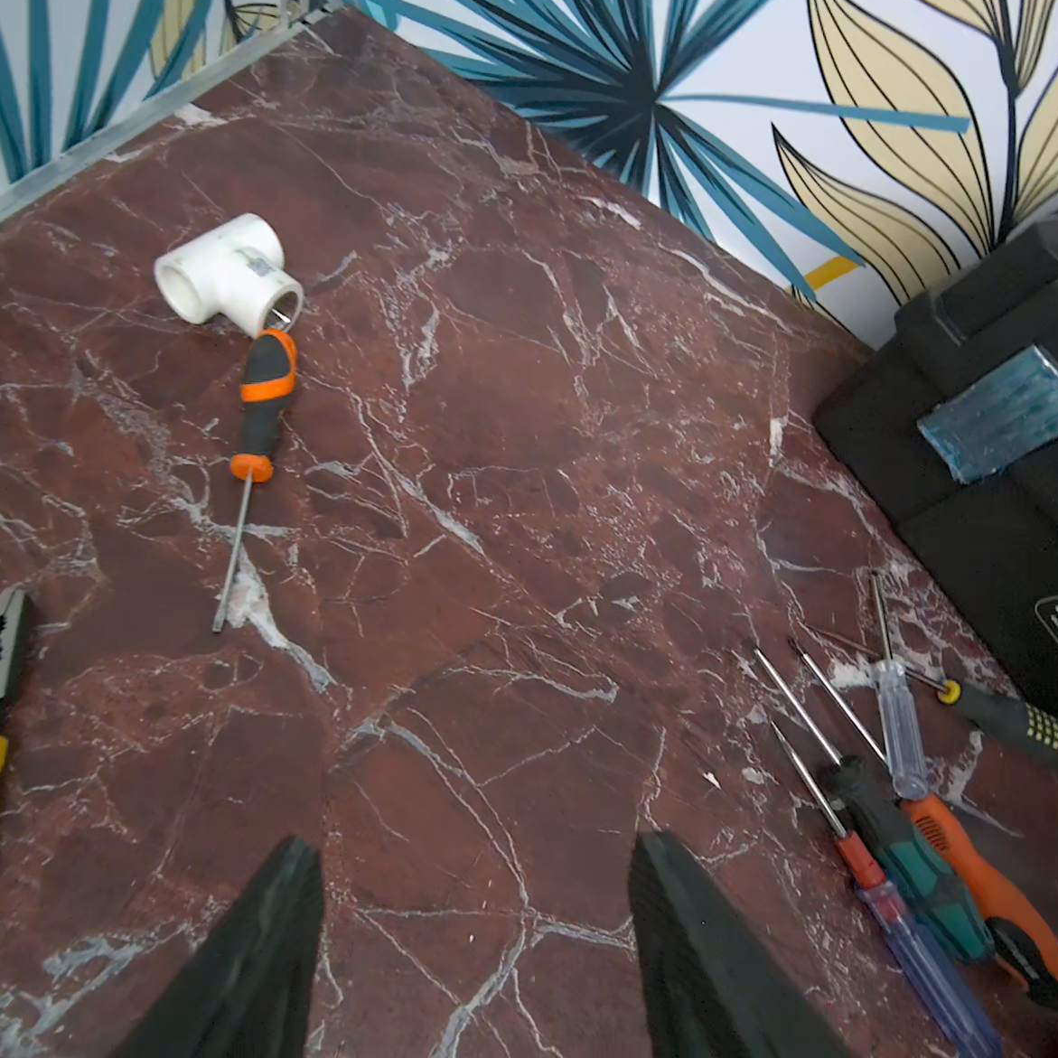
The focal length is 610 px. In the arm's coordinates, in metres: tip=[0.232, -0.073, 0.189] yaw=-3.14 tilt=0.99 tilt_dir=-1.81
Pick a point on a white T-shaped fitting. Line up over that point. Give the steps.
White T-shaped fitting: pixel (215, 276)
Spot straight below the gripper: (324, 852)
Gap right in the picture ≈ -0.087 m
Gap up in the picture ≈ 0.250 m
Picture right, in the arm's axes = (cos(yaw), sin(yaw)) = (cos(-3.14), sin(-3.14)) = (-1.000, -0.002)
Picture up, in the arm's axes = (-sin(yaw), cos(yaw)) = (0.002, -1.000)
Move = gap right × picture right + gap up × picture up = -0.087 × (-1.000, -0.002) + 0.250 × (0.002, -1.000) = (0.087, -0.250) m
Goal = tip + move = (0.232, -0.073) + (0.087, -0.250) = (0.319, -0.323) m
Length of the move = √(0.087² + (-0.250)²) = 0.265 m
Lined up before the move (within 0.02 m)? 0.265 ≥ 0.02, so no
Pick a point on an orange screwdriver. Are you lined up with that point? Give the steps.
Orange screwdriver: pixel (1034, 958)
Spot straight below the gripper: (324, 852)
Gap right in the picture ≈ 0.346 m
Gap up in the picture ≈ -0.046 m
Picture right, in the arm's axes = (cos(yaw), sin(yaw)) = (cos(-3.14), sin(-3.14)) = (-1.000, -0.002)
Picture up, in the arm's axes = (-sin(yaw), cos(yaw)) = (0.002, -1.000)
Move = gap right × picture right + gap up × picture up = 0.346 × (-1.000, -0.002) + (-0.046) × (0.002, -1.000) = (-0.346, 0.045) m
Goal = tip + move = (0.232, -0.073) + (-0.346, 0.045) = (-0.114, -0.028) m
Length of the move = √((-0.346)² + 0.045²) = 0.349 m
Lined up (within 0.02 m)? 0.349 ≥ 0.02, so no
